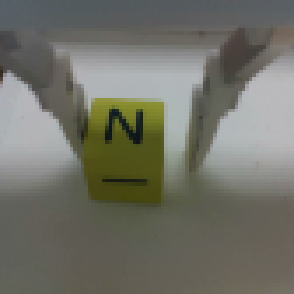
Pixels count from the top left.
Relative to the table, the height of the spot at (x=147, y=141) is 0.03 m.
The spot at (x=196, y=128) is 0.02 m above the table.
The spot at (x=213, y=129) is 0.02 m above the table.
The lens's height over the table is 0.15 m.
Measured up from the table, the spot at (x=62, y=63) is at 0.06 m.
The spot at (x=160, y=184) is 0.02 m above the table.
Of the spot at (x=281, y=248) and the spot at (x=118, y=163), the spot at (x=118, y=163) is higher.
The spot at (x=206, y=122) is 0.03 m above the table.
